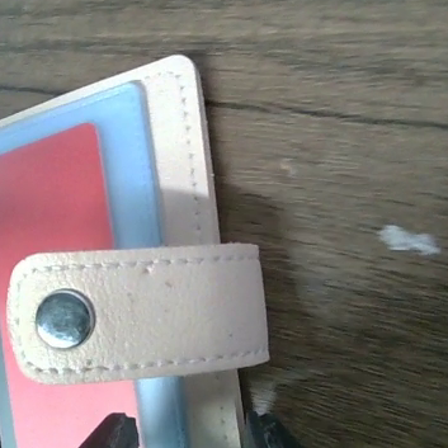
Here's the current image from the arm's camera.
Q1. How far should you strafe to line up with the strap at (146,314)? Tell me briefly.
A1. Close to 0.8 cm left.

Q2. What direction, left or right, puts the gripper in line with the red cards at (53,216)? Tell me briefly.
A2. Confirmed: left.

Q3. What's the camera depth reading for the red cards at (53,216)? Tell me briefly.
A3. Close to 11.1 cm.

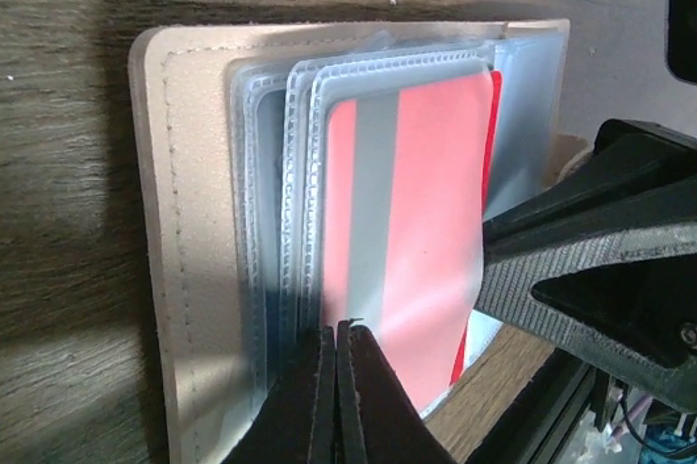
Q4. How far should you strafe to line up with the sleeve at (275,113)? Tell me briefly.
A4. Close to 0.9 cm left.

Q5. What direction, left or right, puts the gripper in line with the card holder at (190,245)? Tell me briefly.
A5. Confirmed: left.

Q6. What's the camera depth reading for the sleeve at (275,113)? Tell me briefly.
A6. Close to 7.9 cm.

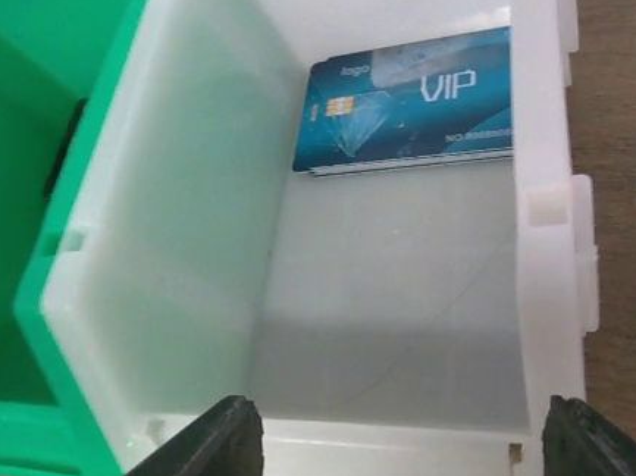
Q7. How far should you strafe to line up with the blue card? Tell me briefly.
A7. Close to 0.3 cm right.

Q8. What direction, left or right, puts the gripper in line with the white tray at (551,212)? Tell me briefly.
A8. Confirmed: right.

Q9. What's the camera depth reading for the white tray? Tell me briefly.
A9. Close to 10.4 cm.

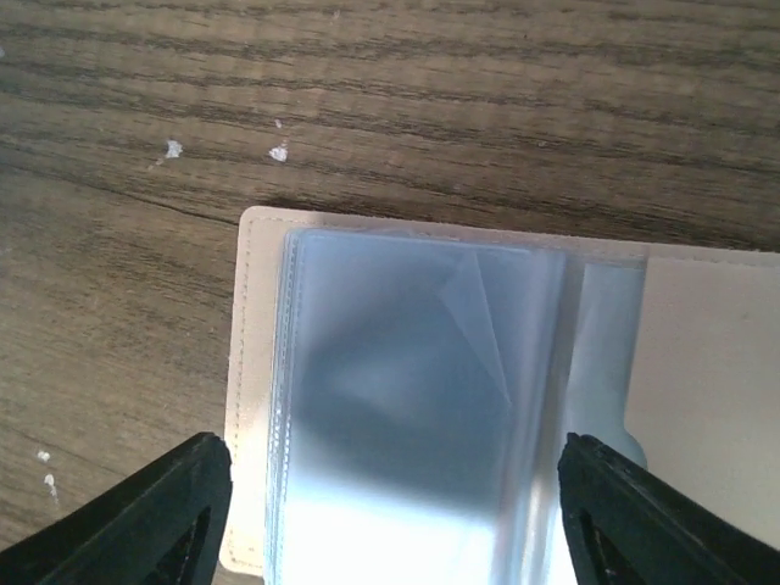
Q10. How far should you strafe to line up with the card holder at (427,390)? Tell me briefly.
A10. Close to 0.7 cm right.

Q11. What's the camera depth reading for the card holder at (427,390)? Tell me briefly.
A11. Close to 10.9 cm.

